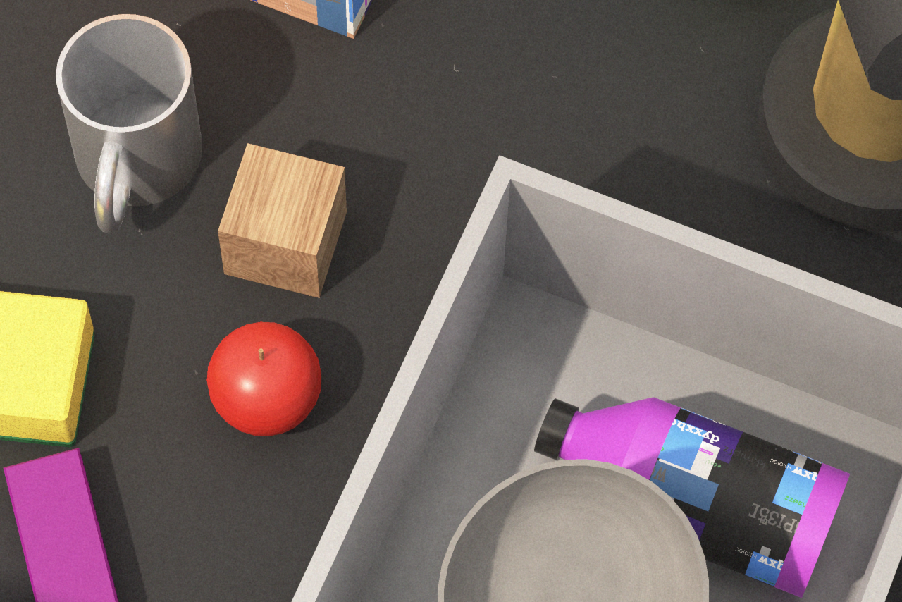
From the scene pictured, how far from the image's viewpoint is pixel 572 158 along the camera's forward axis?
154.1 cm

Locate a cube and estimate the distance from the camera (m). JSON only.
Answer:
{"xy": [282, 220], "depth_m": 1.462}

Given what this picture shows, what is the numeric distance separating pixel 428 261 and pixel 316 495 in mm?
149

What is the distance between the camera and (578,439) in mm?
1416

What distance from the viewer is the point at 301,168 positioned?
4.839 feet

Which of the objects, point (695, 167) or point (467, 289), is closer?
point (467, 289)

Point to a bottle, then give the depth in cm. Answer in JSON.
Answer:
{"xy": [714, 481], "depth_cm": 138.7}

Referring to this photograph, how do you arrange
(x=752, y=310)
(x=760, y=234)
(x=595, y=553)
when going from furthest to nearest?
(x=760, y=234), (x=752, y=310), (x=595, y=553)

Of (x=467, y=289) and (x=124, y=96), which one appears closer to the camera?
(x=467, y=289)

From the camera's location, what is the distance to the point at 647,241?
1400 millimetres

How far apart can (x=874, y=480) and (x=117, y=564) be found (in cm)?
40.3

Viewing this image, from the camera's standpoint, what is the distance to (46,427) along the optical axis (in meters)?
1.441

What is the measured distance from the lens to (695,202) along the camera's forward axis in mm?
1531

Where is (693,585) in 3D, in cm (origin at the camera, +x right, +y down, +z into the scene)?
(11.6, 13.6, 131.7)

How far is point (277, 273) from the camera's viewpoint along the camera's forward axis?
1489mm

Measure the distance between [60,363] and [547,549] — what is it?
28.8 cm

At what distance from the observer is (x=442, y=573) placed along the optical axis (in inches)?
50.81

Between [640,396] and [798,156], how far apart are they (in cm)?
15.9

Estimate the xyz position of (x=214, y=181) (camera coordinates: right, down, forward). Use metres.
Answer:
(-0.132, -0.067, 1.532)
